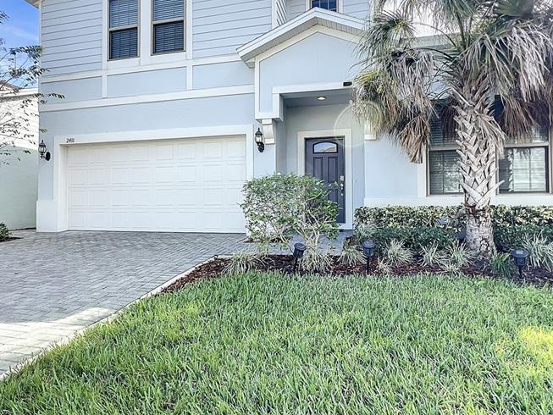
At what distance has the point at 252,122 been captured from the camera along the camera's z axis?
30.7 ft

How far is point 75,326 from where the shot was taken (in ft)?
12.6

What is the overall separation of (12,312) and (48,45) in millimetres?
9322

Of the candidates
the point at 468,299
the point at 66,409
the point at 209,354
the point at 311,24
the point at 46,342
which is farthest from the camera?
the point at 311,24

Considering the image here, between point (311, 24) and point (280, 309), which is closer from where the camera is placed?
point (280, 309)

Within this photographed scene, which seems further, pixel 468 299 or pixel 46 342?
pixel 468 299

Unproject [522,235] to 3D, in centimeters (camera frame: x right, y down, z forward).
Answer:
(381, 43, 601)

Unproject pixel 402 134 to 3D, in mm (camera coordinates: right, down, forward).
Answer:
(2354, -1370, 7192)

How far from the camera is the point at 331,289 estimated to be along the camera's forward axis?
4.67m

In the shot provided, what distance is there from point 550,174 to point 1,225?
12786 millimetres

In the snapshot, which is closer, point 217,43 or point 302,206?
point 302,206

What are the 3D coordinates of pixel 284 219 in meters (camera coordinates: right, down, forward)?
(0.13, 0.18, 5.91)

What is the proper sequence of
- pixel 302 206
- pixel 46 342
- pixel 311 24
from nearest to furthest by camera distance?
pixel 46 342 < pixel 302 206 < pixel 311 24

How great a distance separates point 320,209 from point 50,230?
835cm

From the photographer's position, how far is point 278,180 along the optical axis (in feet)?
19.6

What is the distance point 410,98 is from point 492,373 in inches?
157

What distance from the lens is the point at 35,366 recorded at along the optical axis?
9.38ft

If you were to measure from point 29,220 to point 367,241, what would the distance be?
11870mm

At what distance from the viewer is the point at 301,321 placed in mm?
3591

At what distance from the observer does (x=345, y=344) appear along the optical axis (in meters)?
3.07

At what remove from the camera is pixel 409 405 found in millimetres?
2224

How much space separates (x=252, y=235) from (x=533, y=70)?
14.2 feet

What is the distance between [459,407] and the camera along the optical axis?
222cm
